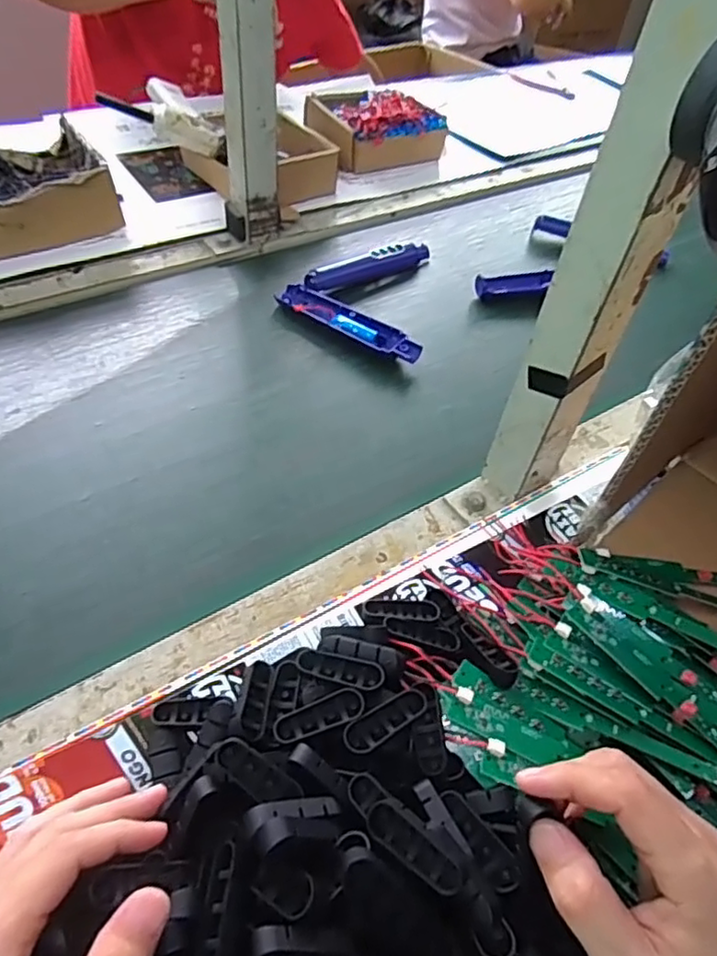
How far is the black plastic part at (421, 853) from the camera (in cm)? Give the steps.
Opposite edges: (371, 807), (462, 888)
Actual span: about 5.3 cm
Span in the image = sqrt((462 - 371)^2 + (888 - 807)^2) = 122 px
Focal length: about 620 px
Distance from the camera = focal length * actual span / span in the image = 620 * 5.3 / 122 = 26.9 cm
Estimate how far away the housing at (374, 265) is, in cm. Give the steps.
Opposite edges: (306, 287), (429, 249)
Actual span: about 14.8 cm
Span in the image = sqrt((429 - 306)^2 + (287 - 249)^2) = 129 px
Distance from the camera = focal length * actual span / span in the image = 620 * 14.8 / 129 = 71.1 cm
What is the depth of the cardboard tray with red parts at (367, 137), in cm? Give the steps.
Opposite edges: (306, 126), (445, 117)
Actual span: about 20.7 cm
Span in the image = sqrt((445 - 306)^2 + (126 - 117)^2) = 139 px
Distance from the camera = focal length * actual span / span in the image = 620 * 20.7 / 139 = 92.3 cm
